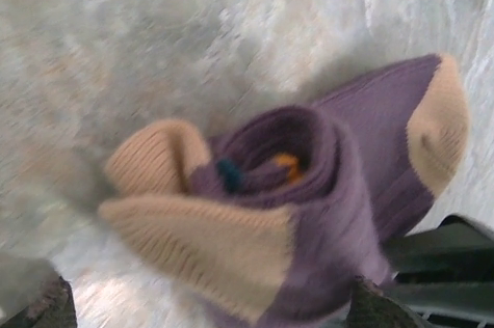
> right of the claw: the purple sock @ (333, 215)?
yes
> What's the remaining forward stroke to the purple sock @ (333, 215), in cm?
1.1
